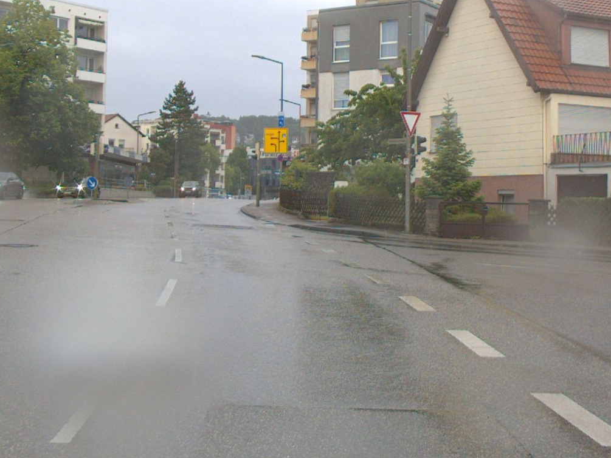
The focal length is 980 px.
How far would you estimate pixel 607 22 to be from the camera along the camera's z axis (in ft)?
105

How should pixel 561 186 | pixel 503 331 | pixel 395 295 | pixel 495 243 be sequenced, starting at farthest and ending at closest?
1. pixel 561 186
2. pixel 495 243
3. pixel 395 295
4. pixel 503 331

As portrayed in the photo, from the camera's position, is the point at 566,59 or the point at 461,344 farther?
the point at 566,59

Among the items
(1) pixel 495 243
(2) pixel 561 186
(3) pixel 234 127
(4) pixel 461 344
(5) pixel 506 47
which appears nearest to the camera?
(4) pixel 461 344

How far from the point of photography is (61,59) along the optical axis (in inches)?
2915

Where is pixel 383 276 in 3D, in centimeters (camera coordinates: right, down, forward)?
(129, 74, 1624)

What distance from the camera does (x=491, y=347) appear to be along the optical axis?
30.9 feet

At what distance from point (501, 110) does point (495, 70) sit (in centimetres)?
133

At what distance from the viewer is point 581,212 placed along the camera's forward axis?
1020 inches

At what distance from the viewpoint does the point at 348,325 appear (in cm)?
1050

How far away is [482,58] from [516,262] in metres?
15.5

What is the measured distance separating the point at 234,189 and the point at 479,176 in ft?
94.9

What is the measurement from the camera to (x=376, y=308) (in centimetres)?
1208

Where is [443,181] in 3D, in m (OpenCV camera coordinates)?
(4.27, -1.39, 30.19)

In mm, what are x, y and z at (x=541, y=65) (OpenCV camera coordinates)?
(7478, -4906, 30663)

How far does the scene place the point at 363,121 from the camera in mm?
40177

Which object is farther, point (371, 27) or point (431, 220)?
point (371, 27)

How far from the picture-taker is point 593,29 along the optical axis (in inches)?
1258

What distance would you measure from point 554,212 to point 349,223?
8.34m

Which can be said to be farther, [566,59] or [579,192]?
[566,59]

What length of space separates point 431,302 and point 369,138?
28262 millimetres

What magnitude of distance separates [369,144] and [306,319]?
98.5ft

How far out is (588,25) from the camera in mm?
31656
